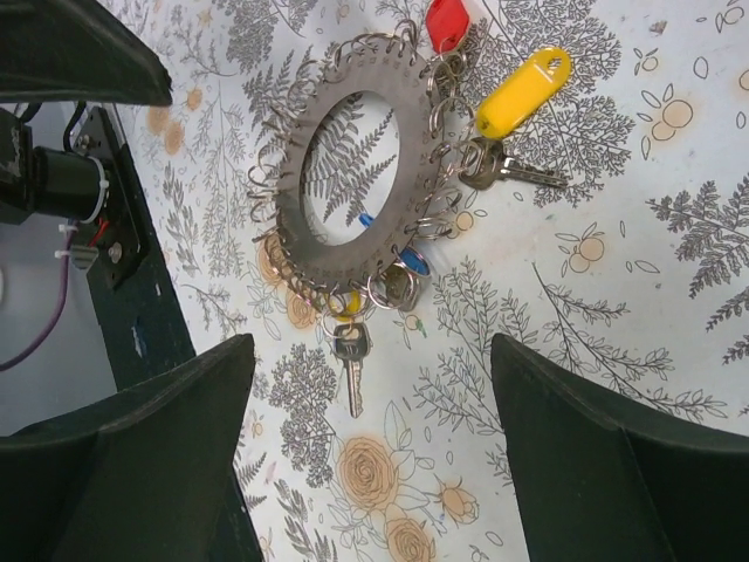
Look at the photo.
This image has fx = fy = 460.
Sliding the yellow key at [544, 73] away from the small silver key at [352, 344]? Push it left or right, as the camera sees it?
right

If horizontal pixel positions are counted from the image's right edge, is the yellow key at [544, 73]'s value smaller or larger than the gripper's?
smaller

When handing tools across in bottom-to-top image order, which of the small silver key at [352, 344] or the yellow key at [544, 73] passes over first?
the small silver key

